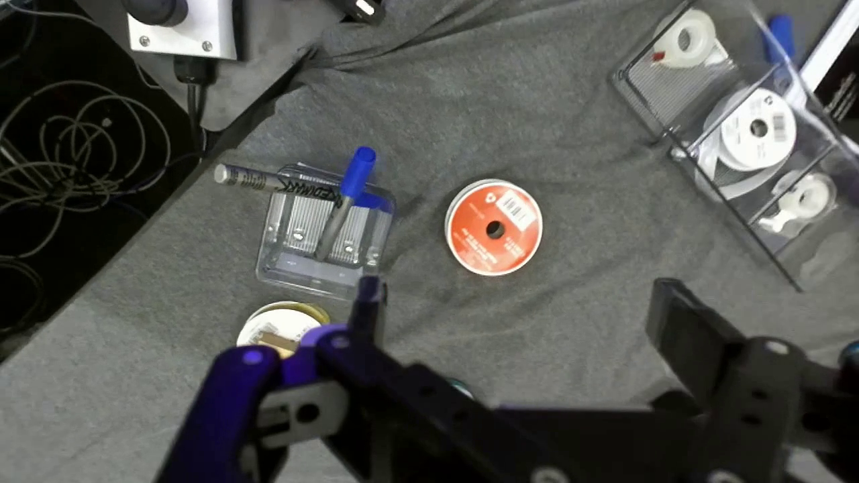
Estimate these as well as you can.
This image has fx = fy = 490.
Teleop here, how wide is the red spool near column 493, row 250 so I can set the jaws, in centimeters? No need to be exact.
Around 11 cm across.

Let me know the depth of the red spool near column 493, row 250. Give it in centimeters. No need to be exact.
The red spool near column 493, row 250 sits about 53 cm away.

